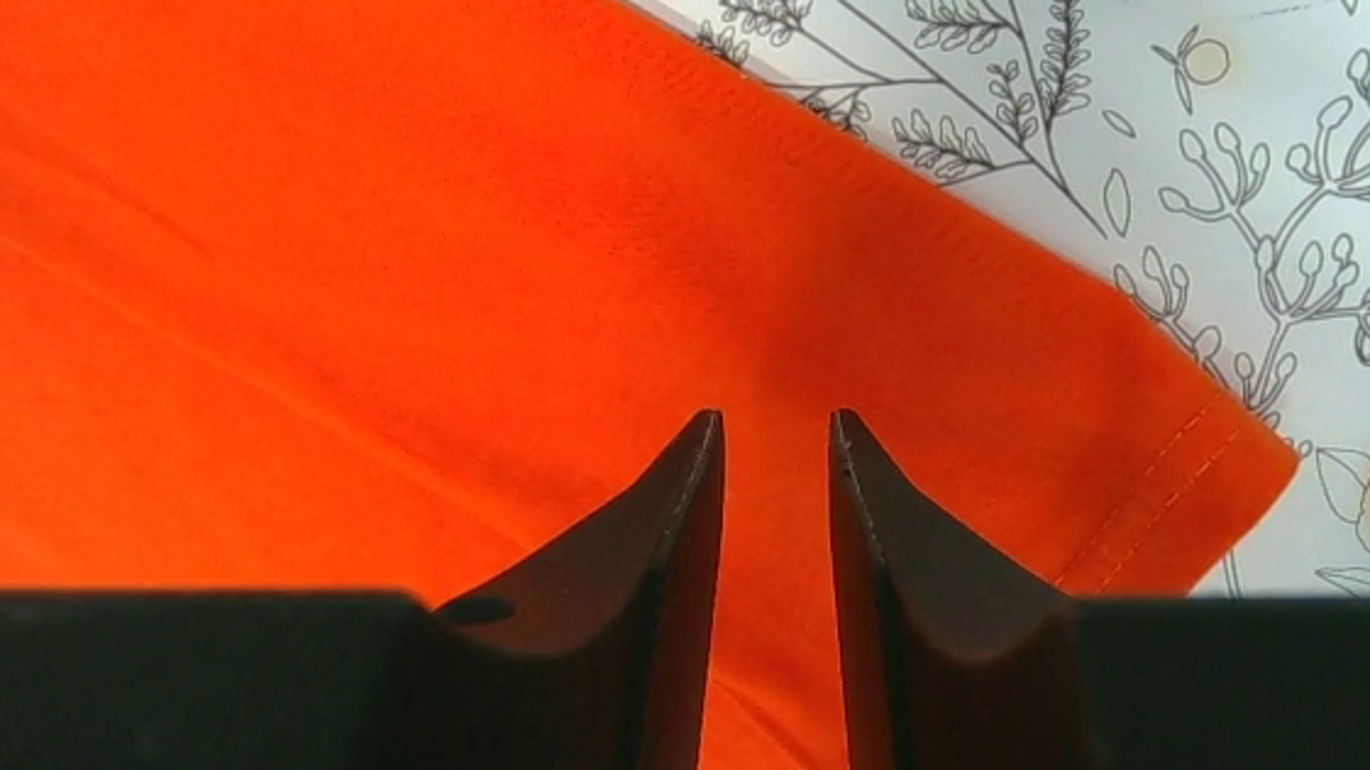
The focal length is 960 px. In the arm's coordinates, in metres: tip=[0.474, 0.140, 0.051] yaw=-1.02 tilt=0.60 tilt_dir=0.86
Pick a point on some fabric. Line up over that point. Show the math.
Fabric: pixel (394, 235)
Going straight down, the gripper lands at: (810, 361)
Error right in the image ≈ -0.083 m
Error up in the image ≈ 0.021 m
Image right, in the arm's axes = (cos(yaw), sin(yaw)) = (cos(-1.02), sin(-1.02)) = (0.523, -0.852)
Image up, in the arm's axes = (-sin(yaw), cos(yaw)) = (0.852, 0.523)
Move = error right × image right + error up × image up = -0.083 × (0.523, -0.852) + 0.021 × (0.852, 0.523) = (-0.026, 0.082) m
Target = tip + move = (0.474, 0.140) + (-0.026, 0.082) = (0.448, 0.222) m
Distance to move = √((-0.026)² + 0.082²) = 0.086 m
Lined up before the move (within 0.02 m)? 0.086 ≥ 0.02, so no
